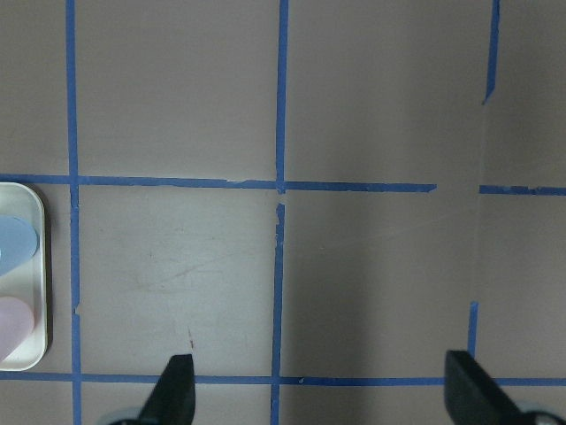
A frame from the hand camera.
Need depth of point x=508, y=51 from the camera. Answer in m. Return JSON.
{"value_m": 0.475}

dist point x=37, y=324 to point x=508, y=51 in m? Return JSON.
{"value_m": 0.640}

Can you measure point x=530, y=318 to point x=468, y=147 in m? Return JSON.
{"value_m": 0.226}

Point x=232, y=183 is how far from point x=12, y=268 in m? Return JSON.
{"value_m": 0.252}

Distance from camera: which is greater, point x=12, y=268 or point x=530, y=318? Return JSON.
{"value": "point x=530, y=318"}

